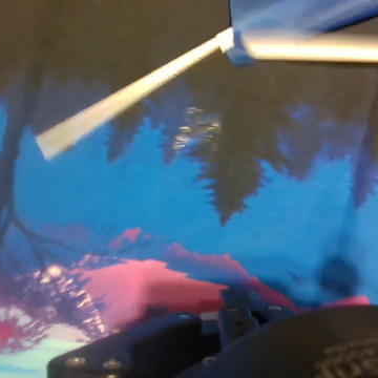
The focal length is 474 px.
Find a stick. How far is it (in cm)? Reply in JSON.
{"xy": [129, 94], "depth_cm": 33.0}
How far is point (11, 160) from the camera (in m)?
0.334
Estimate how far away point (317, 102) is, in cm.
32.0
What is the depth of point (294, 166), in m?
0.320
